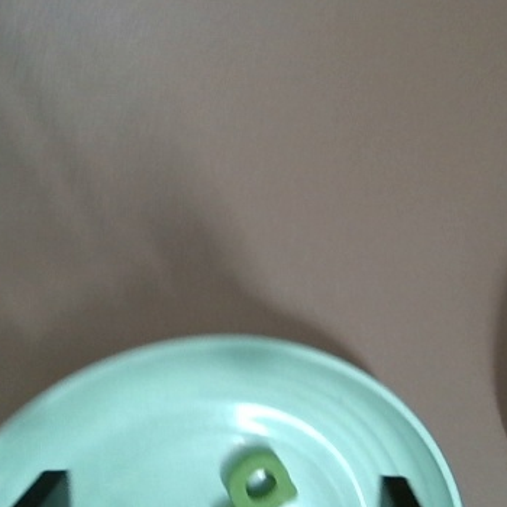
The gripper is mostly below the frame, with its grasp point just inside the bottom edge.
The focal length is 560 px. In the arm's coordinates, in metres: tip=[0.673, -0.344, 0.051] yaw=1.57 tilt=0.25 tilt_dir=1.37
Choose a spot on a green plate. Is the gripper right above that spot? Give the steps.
Green plate: at (225, 459)
Going straight down, the gripper lands at: (201, 440)
Gap right in the picture ≈ 0.008 m
Gap up in the picture ≈ -0.009 m
Picture right, in the arm's axes = (cos(yaw), sin(yaw)) = (cos(1.57), sin(1.57)) = (0.001, 1.000)
Picture up, in the arm's axes = (-sin(yaw), cos(yaw)) = (-1.000, 0.001)
Move = gap right × picture right + gap up × picture up = 0.008 × (0.001, 1.000) + (-0.009) × (-1.000, 0.001) = (0.009, 0.008) m
Target = tip + move = (0.673, -0.344) + (0.009, 0.008) = (0.682, -0.336) m
Length of the move = √(0.009² + 0.008²) = 0.012 m
Lined up (within 0.02 m)? 0.012 < 0.02, so yes
